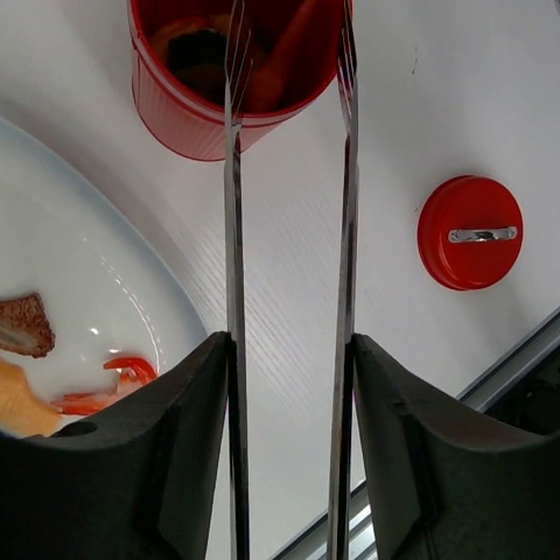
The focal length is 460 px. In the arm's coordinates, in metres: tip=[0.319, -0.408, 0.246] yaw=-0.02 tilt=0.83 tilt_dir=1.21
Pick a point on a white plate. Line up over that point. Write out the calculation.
White plate: at (15, 226)
Spot straight below the gripper: (196, 282)
Offset right in the image ≈ -0.125 m
Offset up in the image ≈ 0.041 m
Image right, in the arm's axes = (cos(yaw), sin(yaw)) = (cos(-0.02), sin(-0.02)) = (1.000, -0.020)
Image up, in the arm's axes = (-sin(yaw), cos(yaw)) = (0.020, 1.000)
Move = offset right * image right + offset up * image up = -0.125 * (1.000, -0.020) + 0.041 * (0.020, 1.000) = (-0.124, 0.044) m
New position = tip + move = (0.319, -0.408) + (-0.124, 0.044) = (0.195, -0.364) m
Length of the move = sqrt((-0.124)^2 + 0.044^2) = 0.132 m
Lined up already (within 0.02 m)? 0.132 >= 0.02, so no
